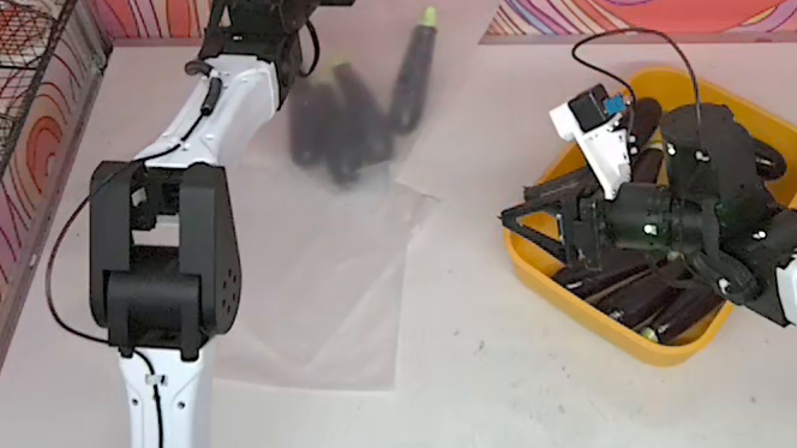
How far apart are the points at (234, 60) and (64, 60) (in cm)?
54.6
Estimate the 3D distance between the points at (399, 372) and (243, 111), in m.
0.369
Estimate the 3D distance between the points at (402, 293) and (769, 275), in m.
0.463
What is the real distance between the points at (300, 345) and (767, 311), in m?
0.507
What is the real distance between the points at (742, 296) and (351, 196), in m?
0.546
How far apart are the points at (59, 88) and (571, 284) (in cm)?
73.0
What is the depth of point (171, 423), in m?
0.630
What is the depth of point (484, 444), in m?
0.873
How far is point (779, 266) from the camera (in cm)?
62.5
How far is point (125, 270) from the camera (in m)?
0.618
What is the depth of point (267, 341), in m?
0.945
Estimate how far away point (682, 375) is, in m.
0.917
